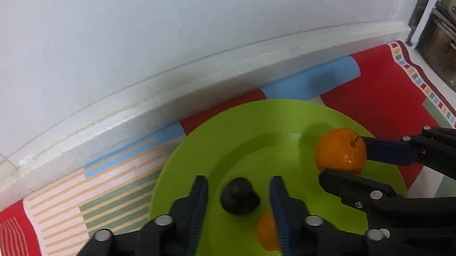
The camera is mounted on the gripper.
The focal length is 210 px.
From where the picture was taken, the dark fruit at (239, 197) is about fourteen centimetres away.
